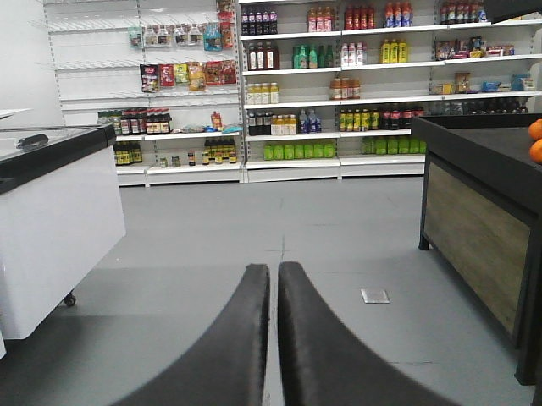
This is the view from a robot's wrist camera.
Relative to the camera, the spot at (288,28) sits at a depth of 388.1 cm.
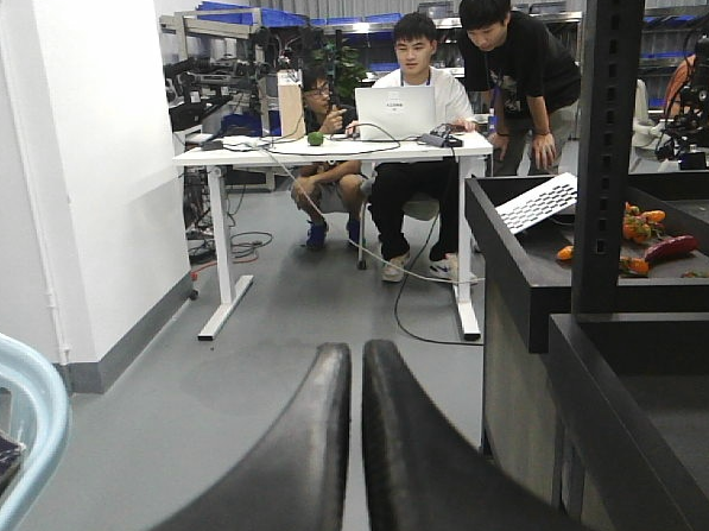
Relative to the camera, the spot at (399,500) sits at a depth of 6.8 cm.
